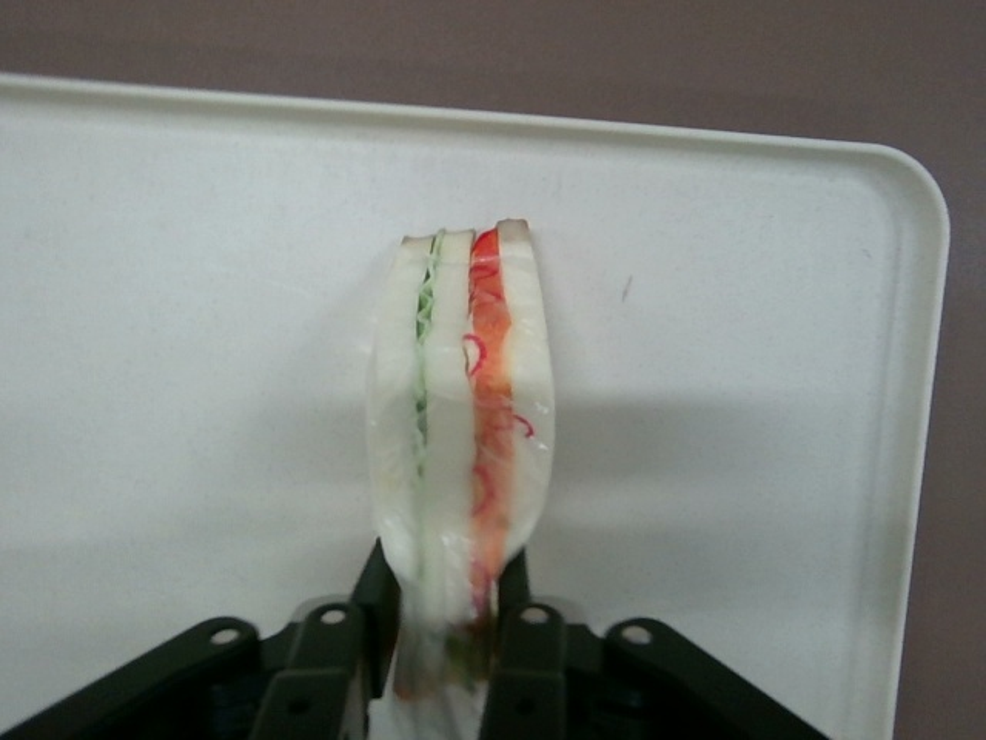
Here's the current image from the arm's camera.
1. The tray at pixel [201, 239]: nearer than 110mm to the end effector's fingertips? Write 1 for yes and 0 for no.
0
